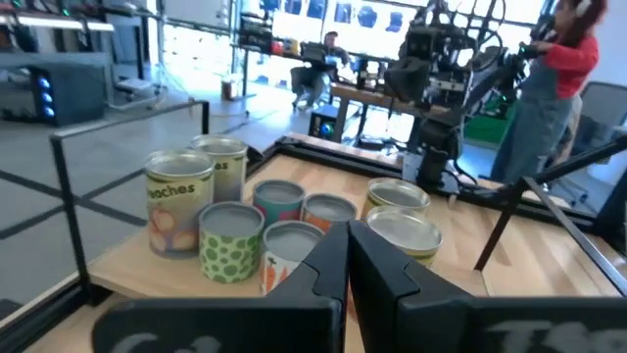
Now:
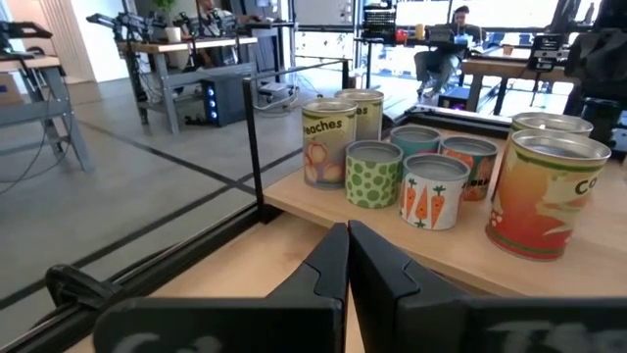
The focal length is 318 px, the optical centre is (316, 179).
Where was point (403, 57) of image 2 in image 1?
[280, 66]
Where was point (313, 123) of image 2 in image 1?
[159, 186]
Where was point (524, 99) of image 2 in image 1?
[382, 122]
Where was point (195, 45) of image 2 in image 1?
[19, 21]
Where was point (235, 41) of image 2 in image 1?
[82, 25]
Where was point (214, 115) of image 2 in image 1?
[49, 111]
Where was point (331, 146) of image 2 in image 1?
[182, 213]
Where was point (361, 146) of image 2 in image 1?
[219, 209]
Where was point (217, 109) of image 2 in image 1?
[53, 105]
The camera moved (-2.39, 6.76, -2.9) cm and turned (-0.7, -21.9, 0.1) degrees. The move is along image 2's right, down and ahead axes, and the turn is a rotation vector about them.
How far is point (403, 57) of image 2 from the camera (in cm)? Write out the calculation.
Match in image 1: (280, 66)
Lens distortion: small
With the camera's turn undone = (280, 66) rotated by (0.7, 21.9, -0.1) degrees = (404, 58)
Parallax in x = 404 - 403 = 1 px, too small to triangulate
Depth by eye ≈ 433.4 cm
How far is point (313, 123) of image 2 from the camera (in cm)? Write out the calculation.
Match in image 1: (159, 186)
Lens distortion: small
With the camera's turn undone = (159, 186) rotated by (0.7, 21.9, -0.1) degrees = (292, 182)
Parallax in y = 182 - 123 = 59 px
Pixels from centre = 182 - 179 = 3 px
Depth = (focal length · move down - pixels from centre · move ahead) / parallax = (318 · 6.76 - 3 · (-2.9)) / 59 = (2149.68 - (-8.7)) / 59 = 2158.38 / 59 = 36.6 cm
